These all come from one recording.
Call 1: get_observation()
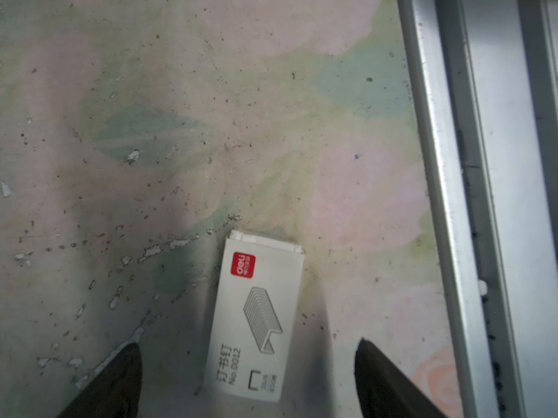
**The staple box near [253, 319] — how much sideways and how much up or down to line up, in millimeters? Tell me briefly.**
Just 4 mm right and 0 mm up.

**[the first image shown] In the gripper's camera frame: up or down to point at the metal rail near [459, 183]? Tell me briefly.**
Up, toward the metal rail near [459, 183].

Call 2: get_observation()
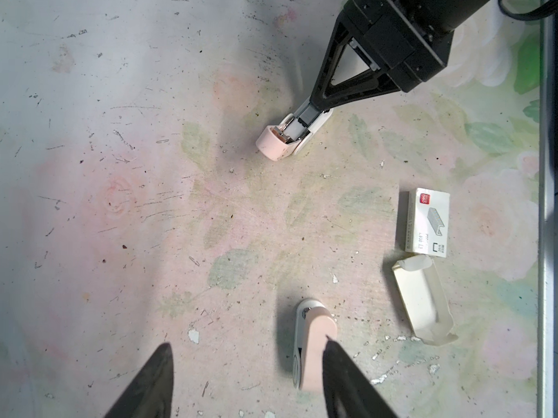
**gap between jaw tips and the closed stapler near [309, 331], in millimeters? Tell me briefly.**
approx 138 mm

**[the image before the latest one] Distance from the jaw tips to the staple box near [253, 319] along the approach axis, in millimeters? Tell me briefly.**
13 mm or so.

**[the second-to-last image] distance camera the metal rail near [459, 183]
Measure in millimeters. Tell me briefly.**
The metal rail near [459, 183] sits about 113 mm away.

